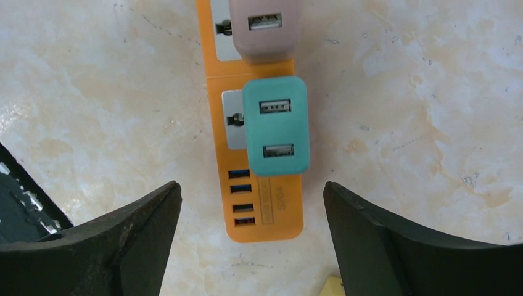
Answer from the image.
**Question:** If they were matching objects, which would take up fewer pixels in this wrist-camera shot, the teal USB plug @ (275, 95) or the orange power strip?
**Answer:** The orange power strip

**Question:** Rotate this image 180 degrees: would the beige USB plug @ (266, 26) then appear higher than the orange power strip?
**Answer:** No

